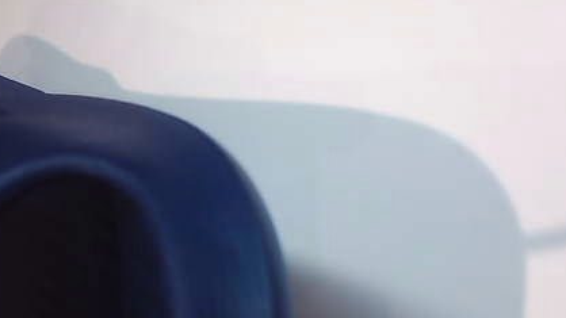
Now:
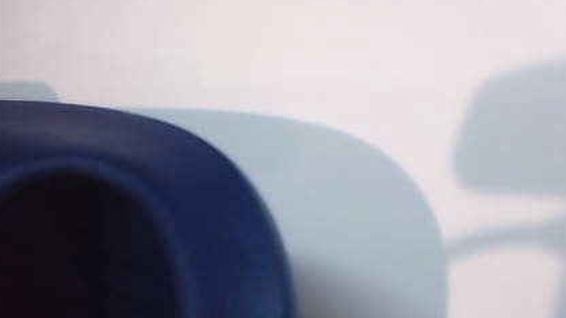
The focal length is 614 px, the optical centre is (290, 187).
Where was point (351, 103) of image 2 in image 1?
[349, 81]
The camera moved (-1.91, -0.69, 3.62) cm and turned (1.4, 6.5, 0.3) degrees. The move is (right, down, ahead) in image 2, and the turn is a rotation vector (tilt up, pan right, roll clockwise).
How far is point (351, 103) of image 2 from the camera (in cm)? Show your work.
Match in image 1: (349, 81)
Lens distortion: small
Without the rotation = (349, 81) rotated by (-1.4, -6.5, -0.3) degrees = (279, 97)
Disparity in x = 279 − 351 = -72 px
Pixels from centre = 279 − 290 = -11 px
Depth = (focal length × move right − pixels from centre × move ahead) ÷ disparity = (614 × (-1.91) − (-11) × 3.62) ÷ (-72) = (-1172.74 − (-39.82)) ÷ (-72) = -1132.92 ÷ (-72) = 15.7 cm
